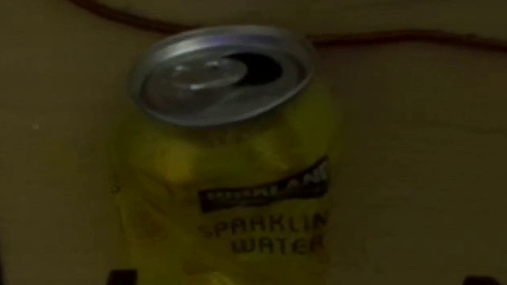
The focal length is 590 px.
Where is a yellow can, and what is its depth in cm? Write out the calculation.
Pixel: (225, 214)
Opposite edges: (114, 199), (330, 212)
Size in the image = sqrt((330 - 114)**2 + (212 - 199)**2) = 216 px
Physical size ~ 6.6 cm
Depth = focal length * physical size / size in the image = 590 * 6.6 / 216 = 18.0 cm
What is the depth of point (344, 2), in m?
0.180
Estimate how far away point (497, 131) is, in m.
0.214
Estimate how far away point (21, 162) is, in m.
0.221
